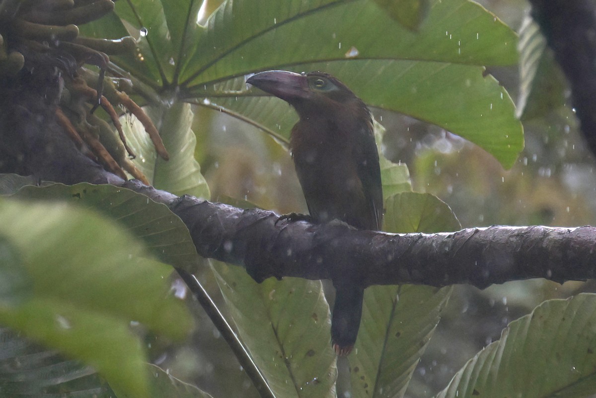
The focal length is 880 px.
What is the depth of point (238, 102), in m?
1.021
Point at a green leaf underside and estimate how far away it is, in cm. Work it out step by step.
Location: (402, 95)
Edges: (194, 93), (513, 107)
Span in pixels = √((513 - 194)² + (107 - 93)²) = 319 px
Real span ≈ 35.1 cm
Distance from the camera = focal length · real span / span in pixels = 880 · 35.1 / 319 = 96.8 cm
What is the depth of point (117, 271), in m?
0.515
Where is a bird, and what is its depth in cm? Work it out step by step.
Location: (333, 168)
Edges: (313, 72), (351, 349)
Span in pixels = √((351 - 313)² + (349 - 72)²) = 280 px
Real span ≈ 34.9 cm
Distance from the camera = focal length · real span / span in pixels = 880 · 34.9 / 280 = 109.7 cm
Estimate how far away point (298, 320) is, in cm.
88.6
